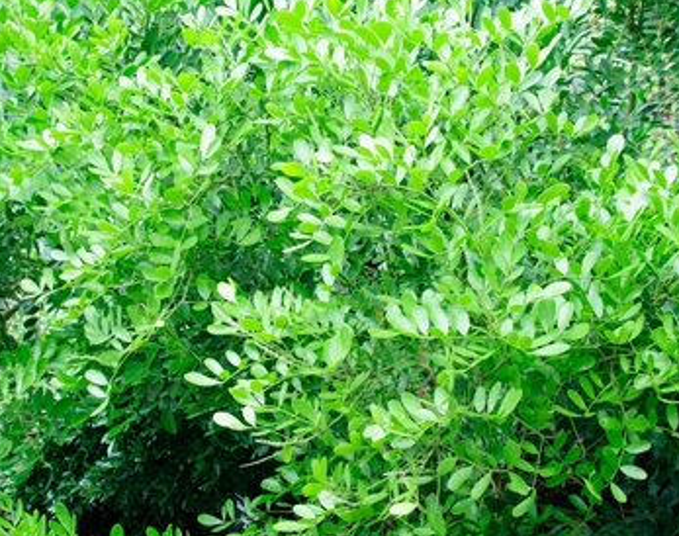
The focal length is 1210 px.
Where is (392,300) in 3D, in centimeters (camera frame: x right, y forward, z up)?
(10, 235, -6)

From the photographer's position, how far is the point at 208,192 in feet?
8.87

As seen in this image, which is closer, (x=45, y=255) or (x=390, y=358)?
(x=390, y=358)

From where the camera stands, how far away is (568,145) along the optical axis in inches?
115

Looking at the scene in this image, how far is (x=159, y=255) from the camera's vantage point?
2.55 m

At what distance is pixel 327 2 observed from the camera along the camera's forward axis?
8.39ft

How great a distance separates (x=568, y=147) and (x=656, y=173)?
415 mm

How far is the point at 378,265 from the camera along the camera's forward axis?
110 inches

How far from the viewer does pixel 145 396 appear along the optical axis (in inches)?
116

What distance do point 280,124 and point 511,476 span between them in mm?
928

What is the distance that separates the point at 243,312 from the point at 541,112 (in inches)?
31.4

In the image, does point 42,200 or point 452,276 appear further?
point 42,200

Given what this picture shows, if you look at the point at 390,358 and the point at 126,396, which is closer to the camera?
the point at 390,358

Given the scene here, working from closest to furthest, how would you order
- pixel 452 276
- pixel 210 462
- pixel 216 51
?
pixel 452 276, pixel 216 51, pixel 210 462

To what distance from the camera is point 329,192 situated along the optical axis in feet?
7.84

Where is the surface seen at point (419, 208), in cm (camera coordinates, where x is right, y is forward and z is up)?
(16, 244, 12)

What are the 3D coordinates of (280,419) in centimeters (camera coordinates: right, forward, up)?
(-13, 260, -33)

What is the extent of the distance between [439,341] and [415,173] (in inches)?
13.2

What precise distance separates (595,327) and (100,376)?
1.05 meters

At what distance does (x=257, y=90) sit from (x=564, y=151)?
29.8 inches

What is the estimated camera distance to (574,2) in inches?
109

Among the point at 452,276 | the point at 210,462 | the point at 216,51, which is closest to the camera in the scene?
the point at 452,276

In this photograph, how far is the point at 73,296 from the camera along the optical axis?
2.86m
